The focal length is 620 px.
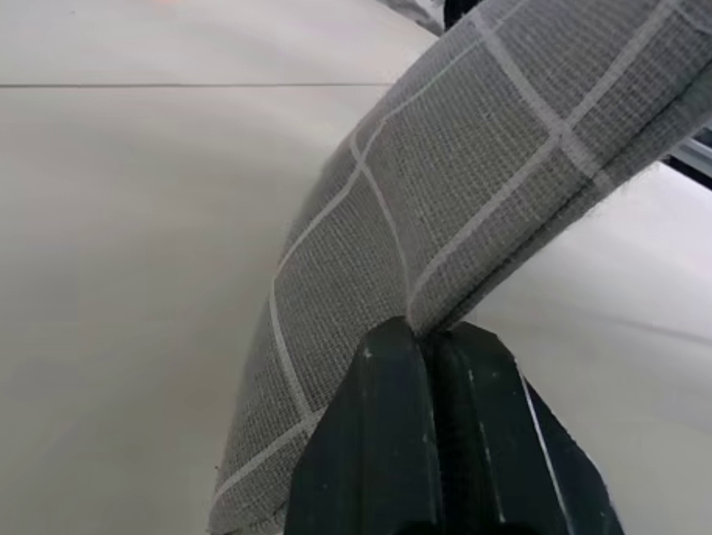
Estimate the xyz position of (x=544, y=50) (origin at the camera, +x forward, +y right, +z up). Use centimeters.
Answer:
(9.3, 2.8, 3.2)

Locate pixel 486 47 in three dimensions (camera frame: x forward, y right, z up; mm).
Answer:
(108, 23, 38)

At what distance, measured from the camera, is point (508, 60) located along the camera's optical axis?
0.100 metres

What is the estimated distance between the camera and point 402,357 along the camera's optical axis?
0.245ft

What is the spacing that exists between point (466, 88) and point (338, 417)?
0.211 feet

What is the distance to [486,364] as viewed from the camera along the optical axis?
2.85 inches

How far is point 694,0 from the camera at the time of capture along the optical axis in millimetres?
74

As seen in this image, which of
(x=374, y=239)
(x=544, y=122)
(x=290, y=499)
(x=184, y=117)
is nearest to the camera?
(x=290, y=499)

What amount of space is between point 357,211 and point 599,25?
0.183 feet

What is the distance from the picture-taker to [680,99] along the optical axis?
0.074 m

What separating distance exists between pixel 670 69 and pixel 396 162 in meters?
0.053

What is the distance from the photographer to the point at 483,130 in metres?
0.097

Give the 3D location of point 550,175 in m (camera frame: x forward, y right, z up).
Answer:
(0.082, 0.026, 0.012)

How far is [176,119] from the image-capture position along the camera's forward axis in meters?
0.292

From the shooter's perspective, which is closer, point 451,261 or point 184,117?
point 451,261

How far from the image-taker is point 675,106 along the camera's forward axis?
74 millimetres

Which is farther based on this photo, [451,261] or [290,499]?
[451,261]

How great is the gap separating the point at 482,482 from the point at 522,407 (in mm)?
11

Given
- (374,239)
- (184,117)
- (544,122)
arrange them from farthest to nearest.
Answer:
(184,117) > (374,239) > (544,122)

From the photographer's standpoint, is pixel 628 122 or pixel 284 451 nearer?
pixel 628 122

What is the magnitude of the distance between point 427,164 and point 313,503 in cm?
6.4

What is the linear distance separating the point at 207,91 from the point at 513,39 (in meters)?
0.260

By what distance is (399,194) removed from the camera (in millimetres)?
112
